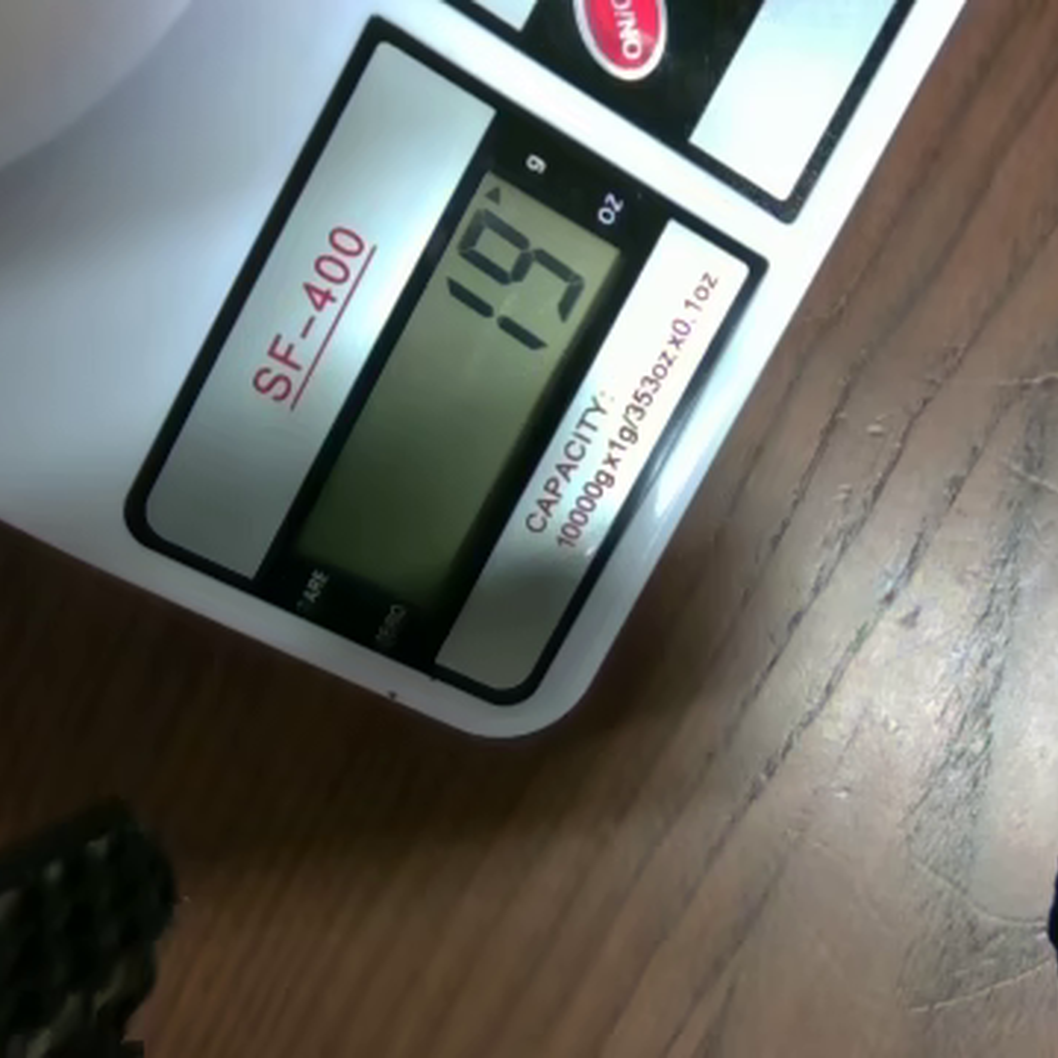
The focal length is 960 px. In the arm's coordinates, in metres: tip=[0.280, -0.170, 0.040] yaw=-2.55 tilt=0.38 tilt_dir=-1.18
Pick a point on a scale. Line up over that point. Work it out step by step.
Scale: pixel (324, 348)
Where the gripper would land: (588, 722)
Offset right in the picture: about -0.033 m
Offset up in the picture: about 0.053 m
Picture right, in the arm's axes = (cos(yaw), sin(yaw)) = (cos(-2.55), sin(-2.55)) = (-0.830, -0.558)
Picture up, in the arm's axes = (-sin(yaw), cos(yaw)) = (0.558, -0.830)
Move = offset right * picture right + offset up * picture up = -0.033 * (-0.830, -0.558) + 0.053 * (0.558, -0.830) = (0.057, -0.026) m
Goal = tip + move = (0.280, -0.170) + (0.057, -0.026) = (0.337, -0.196) m
Distance to move = sqrt(0.057^2 + (-0.026)^2) = 0.063 m
Lined up before the move (within 0.02 m)? 0.063 >= 0.02, so no
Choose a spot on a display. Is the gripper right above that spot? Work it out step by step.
Display: pixel (501, 318)
Where the gripper would land: (588, 722)
Offset right in the picture: about -0.012 m
Offset up in the picture: about 0.057 m
Picture right, in the arm's axes = (cos(yaw), sin(yaw)) = (cos(-2.55), sin(-2.55)) = (-0.830, -0.558)
Picture up, in the arm's axes = (-sin(yaw), cos(yaw)) = (0.558, -0.830)
Move = offset right * picture right + offset up * picture up = -0.012 * (-0.830, -0.558) + 0.057 * (0.558, -0.830) = (0.042, -0.041) m
Goal = tip + move = (0.280, -0.170) + (0.042, -0.041) = (0.322, -0.211) m
Distance to move = sqrt(0.042^2 + (-0.041)^2) = 0.059 m
Lined up (within 0.02 m)? 0.059 >= 0.02, so no
